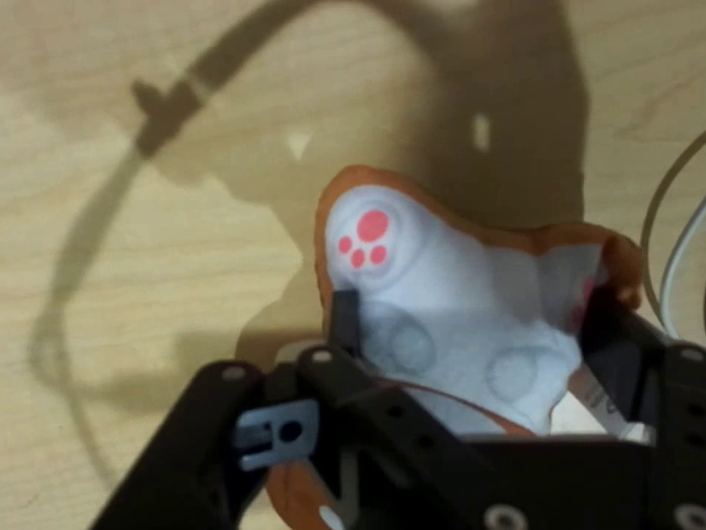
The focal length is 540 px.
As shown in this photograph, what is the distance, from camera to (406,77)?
0.568ft

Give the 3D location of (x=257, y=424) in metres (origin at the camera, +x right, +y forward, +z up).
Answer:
(-0.020, 0.111, -0.033)

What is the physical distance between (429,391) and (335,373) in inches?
1.94

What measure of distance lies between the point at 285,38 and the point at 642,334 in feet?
0.442

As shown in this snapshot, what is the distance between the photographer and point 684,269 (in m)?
0.188

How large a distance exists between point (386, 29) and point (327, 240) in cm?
6.9

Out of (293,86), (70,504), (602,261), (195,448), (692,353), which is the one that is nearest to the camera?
(195,448)

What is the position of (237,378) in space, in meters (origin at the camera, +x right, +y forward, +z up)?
(-0.023, 0.111, -0.023)

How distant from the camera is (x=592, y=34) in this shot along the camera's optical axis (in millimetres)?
166

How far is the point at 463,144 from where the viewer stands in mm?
178

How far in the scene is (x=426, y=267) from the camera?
0.504 feet

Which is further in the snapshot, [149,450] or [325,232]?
[325,232]

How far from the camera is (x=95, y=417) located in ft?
0.716

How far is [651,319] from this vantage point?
193 millimetres

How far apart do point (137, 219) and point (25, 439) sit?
0.107m

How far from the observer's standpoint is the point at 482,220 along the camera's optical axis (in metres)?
0.186

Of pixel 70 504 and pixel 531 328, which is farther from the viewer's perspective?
pixel 70 504
